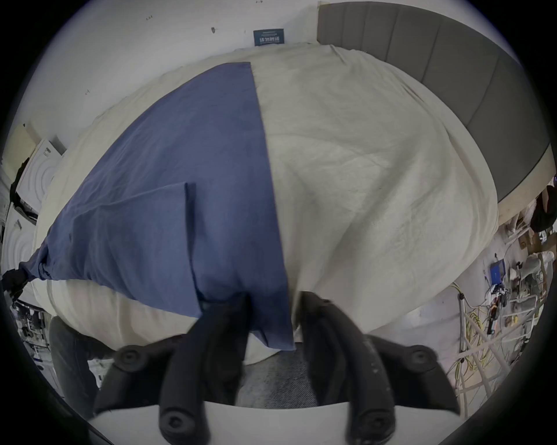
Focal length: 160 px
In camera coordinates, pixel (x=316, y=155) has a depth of 0.15 m.
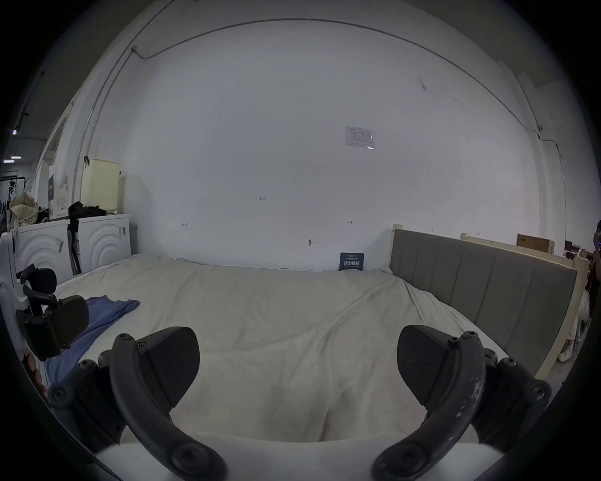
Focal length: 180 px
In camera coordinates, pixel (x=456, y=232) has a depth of 1.21 m.
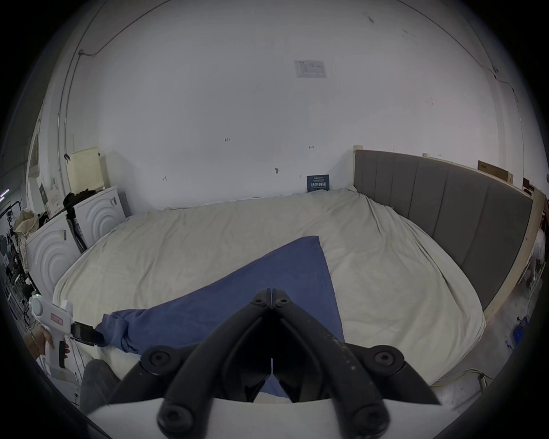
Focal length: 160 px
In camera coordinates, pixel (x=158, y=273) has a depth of 0.46 m.
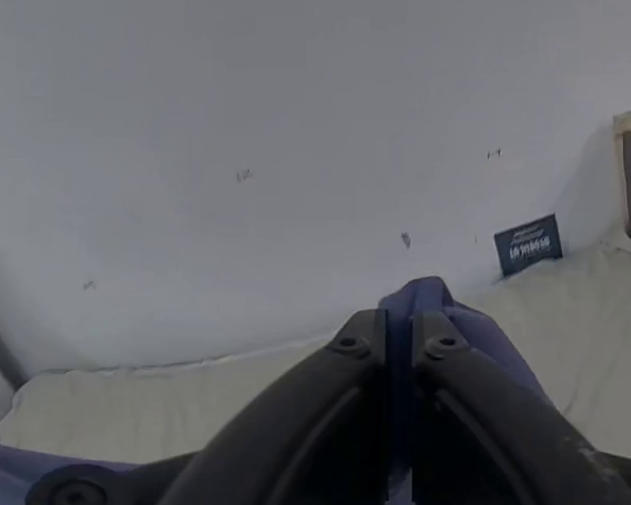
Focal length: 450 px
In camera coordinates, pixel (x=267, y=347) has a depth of 1.27 m.
